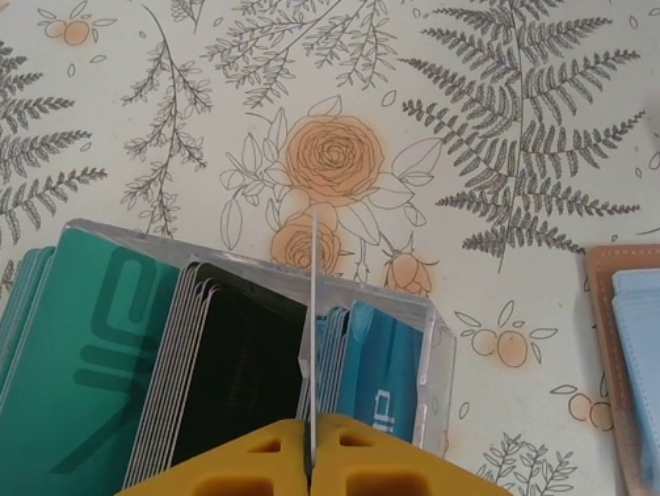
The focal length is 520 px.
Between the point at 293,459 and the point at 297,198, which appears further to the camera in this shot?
the point at 297,198

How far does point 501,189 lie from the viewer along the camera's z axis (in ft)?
0.681

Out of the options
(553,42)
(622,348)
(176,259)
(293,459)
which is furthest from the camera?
(553,42)

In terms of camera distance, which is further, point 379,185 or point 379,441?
point 379,185

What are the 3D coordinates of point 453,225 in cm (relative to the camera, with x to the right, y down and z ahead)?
(4.7, -0.9, 20.2)

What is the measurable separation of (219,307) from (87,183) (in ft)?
0.359

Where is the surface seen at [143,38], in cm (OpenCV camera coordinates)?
(-8.2, -9.2, 22.3)

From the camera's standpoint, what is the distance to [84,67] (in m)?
0.218

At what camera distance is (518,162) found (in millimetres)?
212

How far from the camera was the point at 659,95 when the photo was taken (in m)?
0.224

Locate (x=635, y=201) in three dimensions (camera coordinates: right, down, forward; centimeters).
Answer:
(12.0, -1.8, 20.8)

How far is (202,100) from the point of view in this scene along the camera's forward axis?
0.215 meters

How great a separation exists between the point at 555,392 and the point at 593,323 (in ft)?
0.099

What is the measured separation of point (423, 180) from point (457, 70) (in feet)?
0.180

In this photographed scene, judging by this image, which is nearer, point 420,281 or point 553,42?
point 420,281

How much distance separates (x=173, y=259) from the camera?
138mm

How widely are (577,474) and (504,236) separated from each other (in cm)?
8.6

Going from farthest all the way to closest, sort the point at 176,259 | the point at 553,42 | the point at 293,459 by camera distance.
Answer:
the point at 553,42, the point at 176,259, the point at 293,459

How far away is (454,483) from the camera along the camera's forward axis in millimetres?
68

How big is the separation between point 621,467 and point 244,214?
0.159 metres

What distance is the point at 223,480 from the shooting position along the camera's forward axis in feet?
0.230

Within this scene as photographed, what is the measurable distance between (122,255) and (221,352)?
0.118ft

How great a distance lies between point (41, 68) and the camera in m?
0.217
